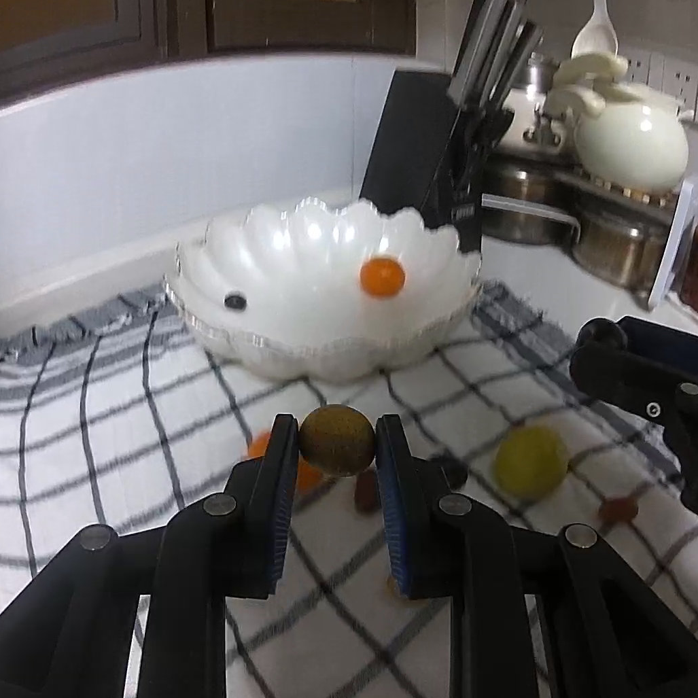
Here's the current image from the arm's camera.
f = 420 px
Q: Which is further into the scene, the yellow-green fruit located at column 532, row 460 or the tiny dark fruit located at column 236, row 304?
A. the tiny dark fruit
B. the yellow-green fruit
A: A
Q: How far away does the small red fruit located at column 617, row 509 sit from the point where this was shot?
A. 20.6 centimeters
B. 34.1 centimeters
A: A
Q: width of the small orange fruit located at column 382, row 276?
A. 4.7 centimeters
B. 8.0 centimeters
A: A
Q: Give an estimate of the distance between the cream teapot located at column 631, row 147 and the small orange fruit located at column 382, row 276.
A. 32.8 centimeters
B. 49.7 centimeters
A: A
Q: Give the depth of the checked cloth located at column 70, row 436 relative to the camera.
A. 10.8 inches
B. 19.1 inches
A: A
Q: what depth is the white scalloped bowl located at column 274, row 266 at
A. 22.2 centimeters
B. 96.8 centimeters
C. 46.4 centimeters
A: C
